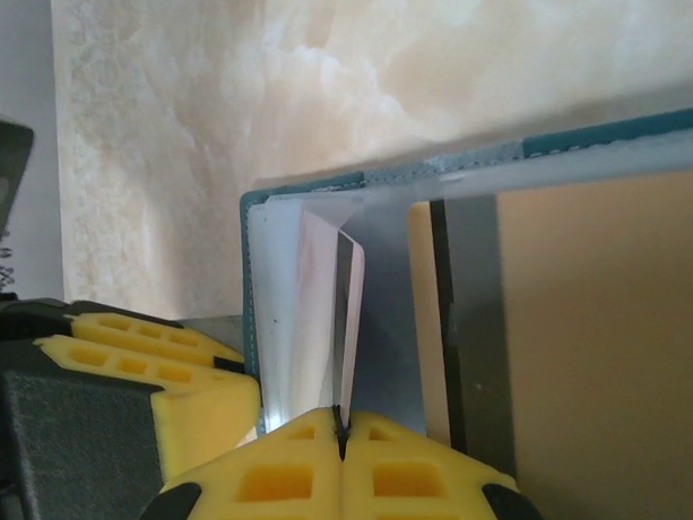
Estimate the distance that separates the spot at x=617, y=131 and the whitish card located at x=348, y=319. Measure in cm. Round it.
6 cm.
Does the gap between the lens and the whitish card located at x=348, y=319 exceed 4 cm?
Yes.
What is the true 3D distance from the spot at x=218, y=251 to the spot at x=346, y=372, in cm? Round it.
10 cm.
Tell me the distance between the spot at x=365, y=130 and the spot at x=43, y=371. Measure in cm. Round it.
10 cm.
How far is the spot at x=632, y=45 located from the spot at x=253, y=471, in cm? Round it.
9 cm.
